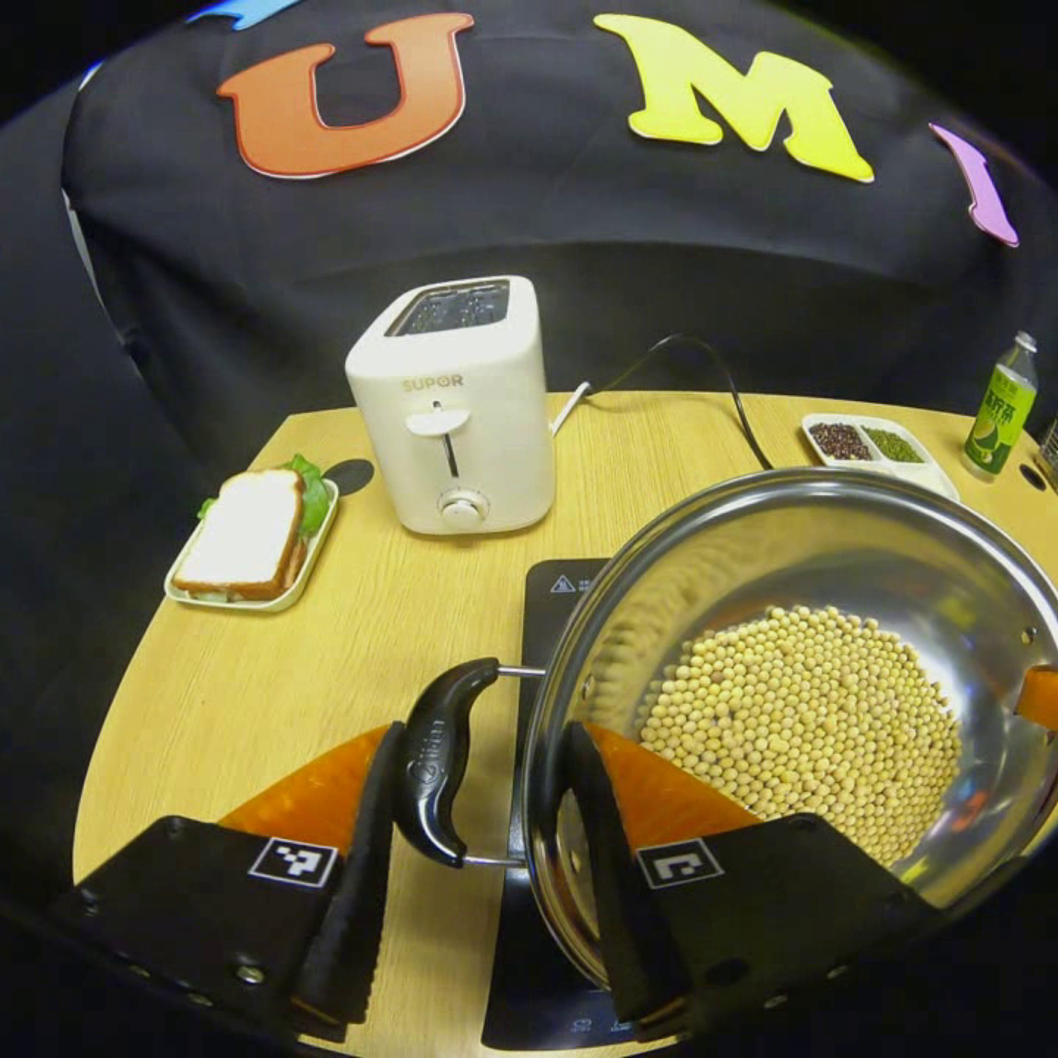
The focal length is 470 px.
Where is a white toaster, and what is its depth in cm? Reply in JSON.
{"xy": [443, 365], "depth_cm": 23.1}
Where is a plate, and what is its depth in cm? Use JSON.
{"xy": [182, 597], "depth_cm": 29.0}
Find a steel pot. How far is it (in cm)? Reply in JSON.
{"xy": [808, 534], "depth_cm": 18.3}
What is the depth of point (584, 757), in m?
0.114
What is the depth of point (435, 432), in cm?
25.1
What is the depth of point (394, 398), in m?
0.244
